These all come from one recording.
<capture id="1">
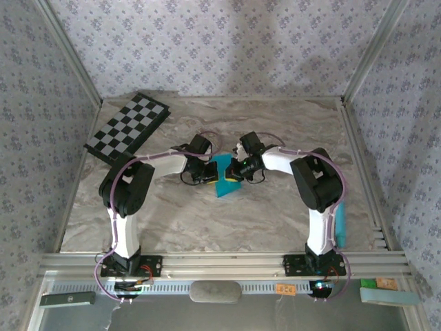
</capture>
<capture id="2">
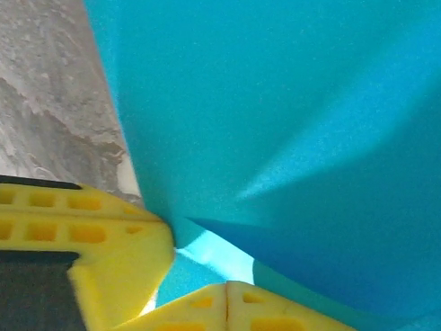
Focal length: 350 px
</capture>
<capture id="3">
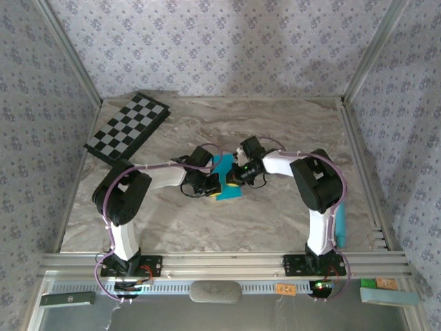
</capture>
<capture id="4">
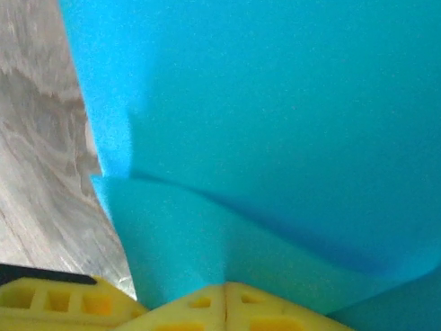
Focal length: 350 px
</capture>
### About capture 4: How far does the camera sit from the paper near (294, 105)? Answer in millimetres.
Around 63 millimeters

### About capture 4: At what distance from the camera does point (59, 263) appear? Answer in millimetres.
Around 198 millimeters

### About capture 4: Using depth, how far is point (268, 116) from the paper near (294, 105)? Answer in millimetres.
Around 6 millimeters

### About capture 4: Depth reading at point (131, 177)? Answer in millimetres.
Around 108 millimeters

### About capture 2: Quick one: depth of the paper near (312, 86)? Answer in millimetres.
Around 71 millimeters

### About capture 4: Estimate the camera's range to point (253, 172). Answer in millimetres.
Around 74 millimeters

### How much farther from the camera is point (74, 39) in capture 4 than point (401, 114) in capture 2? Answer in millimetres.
46 millimeters

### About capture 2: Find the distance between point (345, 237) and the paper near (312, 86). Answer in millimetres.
Around 33 millimeters

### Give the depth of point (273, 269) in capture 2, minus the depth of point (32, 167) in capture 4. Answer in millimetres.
-81 millimeters

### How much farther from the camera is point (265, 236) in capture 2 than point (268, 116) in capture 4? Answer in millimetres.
25 millimeters

